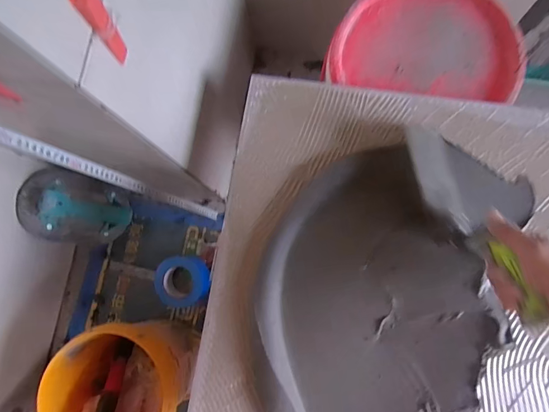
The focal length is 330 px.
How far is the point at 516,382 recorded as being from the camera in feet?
1.43

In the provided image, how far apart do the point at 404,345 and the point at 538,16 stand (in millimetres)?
725

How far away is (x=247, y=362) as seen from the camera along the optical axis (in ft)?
1.57

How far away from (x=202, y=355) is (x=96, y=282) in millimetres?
543

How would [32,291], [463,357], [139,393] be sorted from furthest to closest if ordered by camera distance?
1. [32,291]
2. [139,393]
3. [463,357]

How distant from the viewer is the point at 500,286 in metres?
0.38

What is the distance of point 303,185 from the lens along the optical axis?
522mm

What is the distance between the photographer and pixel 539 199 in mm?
475

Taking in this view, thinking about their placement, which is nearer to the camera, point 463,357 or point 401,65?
point 463,357

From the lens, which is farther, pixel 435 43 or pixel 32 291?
pixel 32 291

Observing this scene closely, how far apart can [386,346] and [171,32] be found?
0.56 meters

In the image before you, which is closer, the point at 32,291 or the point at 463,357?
the point at 463,357

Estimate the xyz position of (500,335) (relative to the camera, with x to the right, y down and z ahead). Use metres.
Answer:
(0.305, 0.174, 0.428)

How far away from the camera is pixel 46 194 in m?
0.73

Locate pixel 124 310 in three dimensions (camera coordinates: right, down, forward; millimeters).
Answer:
(-392, 277, 883)

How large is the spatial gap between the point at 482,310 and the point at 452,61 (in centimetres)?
40.4

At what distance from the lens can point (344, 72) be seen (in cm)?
57.2

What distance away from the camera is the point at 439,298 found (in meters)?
0.45

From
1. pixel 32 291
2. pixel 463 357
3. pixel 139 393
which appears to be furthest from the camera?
pixel 32 291

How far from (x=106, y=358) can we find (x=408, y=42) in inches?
34.47

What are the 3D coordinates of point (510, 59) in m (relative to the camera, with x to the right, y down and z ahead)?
(0.382, -0.236, 0.532)

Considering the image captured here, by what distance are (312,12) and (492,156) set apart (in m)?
0.63

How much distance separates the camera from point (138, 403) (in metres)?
0.65
